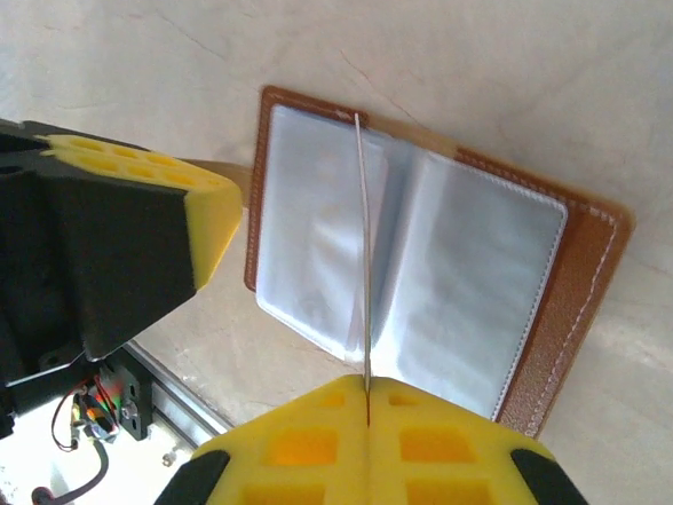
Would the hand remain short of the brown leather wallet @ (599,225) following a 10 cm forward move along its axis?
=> No.
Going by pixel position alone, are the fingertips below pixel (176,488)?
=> No.
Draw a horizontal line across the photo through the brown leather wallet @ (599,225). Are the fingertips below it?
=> Yes.
